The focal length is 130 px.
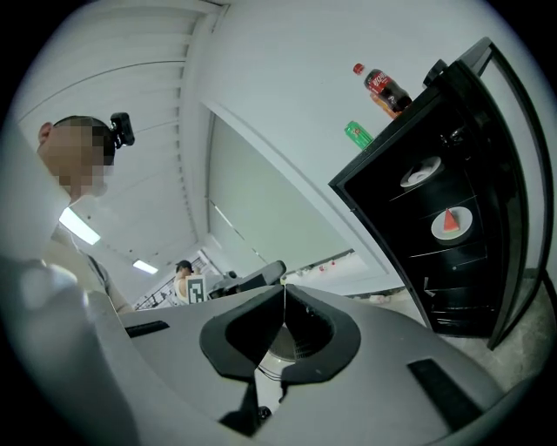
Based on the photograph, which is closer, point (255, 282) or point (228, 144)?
point (255, 282)

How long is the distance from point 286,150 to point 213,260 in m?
4.562

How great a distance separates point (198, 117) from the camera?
1.116 meters

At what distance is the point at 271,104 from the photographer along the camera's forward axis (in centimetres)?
65.5

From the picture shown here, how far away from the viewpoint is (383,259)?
75.8 cm

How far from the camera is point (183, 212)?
2.483m

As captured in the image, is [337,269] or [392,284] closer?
[392,284]

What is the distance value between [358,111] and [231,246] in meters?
3.089

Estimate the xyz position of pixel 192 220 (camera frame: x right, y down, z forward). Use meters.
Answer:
(-2.324, -0.045, 2.942)

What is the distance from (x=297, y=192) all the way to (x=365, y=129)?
28.37 inches

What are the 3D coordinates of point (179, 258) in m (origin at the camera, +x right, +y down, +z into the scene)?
(-3.145, 1.070, 3.270)

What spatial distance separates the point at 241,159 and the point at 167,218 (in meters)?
2.224

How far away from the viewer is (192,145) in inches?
55.32

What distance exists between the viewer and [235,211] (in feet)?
6.304

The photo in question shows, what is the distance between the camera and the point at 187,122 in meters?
1.151

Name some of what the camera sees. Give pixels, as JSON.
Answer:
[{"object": "plate", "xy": [464, 219]}]

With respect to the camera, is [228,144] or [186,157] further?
[186,157]

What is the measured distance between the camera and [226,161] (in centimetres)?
145.8
